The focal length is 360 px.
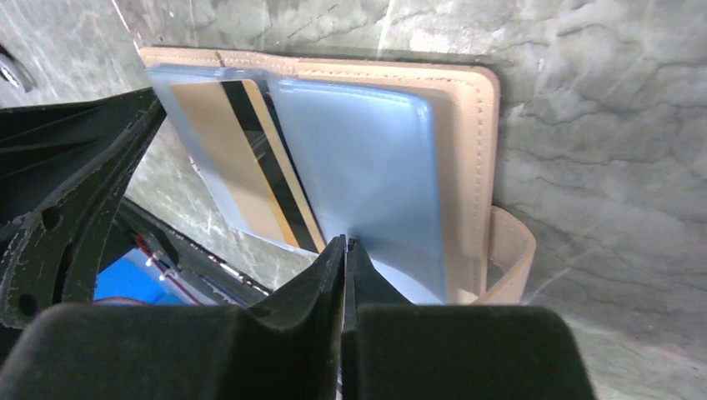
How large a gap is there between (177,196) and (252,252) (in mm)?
81

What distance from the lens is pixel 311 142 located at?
0.396 ft

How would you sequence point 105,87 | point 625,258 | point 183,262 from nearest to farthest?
point 625,258
point 105,87
point 183,262

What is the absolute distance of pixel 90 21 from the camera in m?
0.184

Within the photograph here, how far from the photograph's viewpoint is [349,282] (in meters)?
0.095

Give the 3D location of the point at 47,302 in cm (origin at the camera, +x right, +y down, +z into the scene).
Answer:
(-11.3, 3.8, 12.9)

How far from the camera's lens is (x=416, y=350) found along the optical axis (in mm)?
31

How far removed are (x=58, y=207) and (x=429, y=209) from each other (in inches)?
5.49

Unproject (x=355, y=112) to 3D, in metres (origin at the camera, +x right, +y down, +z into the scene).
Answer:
(-0.001, -0.024, 0.101)

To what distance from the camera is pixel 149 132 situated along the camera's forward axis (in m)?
0.177

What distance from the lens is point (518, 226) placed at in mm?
101

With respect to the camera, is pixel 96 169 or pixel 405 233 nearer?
pixel 405 233

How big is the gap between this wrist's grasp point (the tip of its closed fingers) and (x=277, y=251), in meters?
0.091

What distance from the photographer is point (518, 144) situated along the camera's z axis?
8.9 centimetres

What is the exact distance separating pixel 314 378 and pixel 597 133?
7.5cm

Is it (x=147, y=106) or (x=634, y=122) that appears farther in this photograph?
(x=147, y=106)

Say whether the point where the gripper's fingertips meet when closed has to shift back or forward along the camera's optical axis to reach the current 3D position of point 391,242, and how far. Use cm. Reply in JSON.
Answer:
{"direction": "back", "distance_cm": 2.1}

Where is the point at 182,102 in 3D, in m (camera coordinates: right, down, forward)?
(-0.076, -0.041, 0.153)

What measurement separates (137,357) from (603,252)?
103mm

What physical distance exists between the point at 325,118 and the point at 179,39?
0.084 m

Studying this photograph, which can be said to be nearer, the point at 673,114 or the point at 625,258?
the point at 673,114

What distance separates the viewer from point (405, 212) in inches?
4.53

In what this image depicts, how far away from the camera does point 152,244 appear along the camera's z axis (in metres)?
0.418

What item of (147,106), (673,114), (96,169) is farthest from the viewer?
(147,106)

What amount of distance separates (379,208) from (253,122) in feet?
0.188

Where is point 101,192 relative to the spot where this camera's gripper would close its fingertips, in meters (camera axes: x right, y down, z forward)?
(-0.107, -0.021, 0.007)

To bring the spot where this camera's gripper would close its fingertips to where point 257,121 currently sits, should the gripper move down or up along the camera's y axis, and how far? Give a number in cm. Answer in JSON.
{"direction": "up", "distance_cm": 4.7}
